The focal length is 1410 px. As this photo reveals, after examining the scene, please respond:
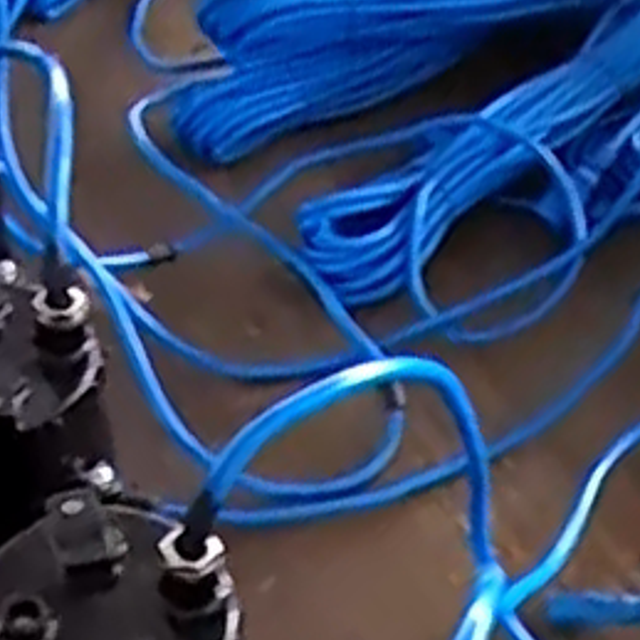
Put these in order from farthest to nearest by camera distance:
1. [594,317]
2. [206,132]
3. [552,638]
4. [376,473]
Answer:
1. [206,132]
2. [594,317]
3. [376,473]
4. [552,638]

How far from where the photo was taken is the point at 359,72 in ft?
3.458

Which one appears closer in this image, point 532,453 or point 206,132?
point 532,453

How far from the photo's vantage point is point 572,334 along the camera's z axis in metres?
0.897

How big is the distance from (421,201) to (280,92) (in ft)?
0.540

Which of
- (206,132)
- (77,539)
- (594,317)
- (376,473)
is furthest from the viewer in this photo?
(206,132)

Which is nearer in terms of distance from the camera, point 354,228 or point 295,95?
point 354,228

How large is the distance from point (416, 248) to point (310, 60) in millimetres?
200

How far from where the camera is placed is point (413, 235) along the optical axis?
92.5 cm

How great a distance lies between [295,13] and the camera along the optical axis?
104.8cm

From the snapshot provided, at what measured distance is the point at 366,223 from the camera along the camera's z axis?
0.931m

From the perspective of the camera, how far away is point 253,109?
3.378 ft

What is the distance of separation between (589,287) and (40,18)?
0.507m

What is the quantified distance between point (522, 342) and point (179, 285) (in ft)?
0.757

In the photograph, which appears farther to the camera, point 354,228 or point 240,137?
point 240,137

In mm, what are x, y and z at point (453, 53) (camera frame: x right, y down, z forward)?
(98, -197, 1066)

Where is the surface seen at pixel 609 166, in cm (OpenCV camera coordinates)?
(19.4, -10.3, 97.6)

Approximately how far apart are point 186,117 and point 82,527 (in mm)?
589

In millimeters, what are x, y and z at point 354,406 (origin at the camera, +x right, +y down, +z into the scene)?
(20, 52, 845)

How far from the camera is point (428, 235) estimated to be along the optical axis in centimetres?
93.8

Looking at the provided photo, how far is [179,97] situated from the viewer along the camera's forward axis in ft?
3.334

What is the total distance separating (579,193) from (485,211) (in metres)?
0.079

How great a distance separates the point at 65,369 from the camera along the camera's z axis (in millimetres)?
532
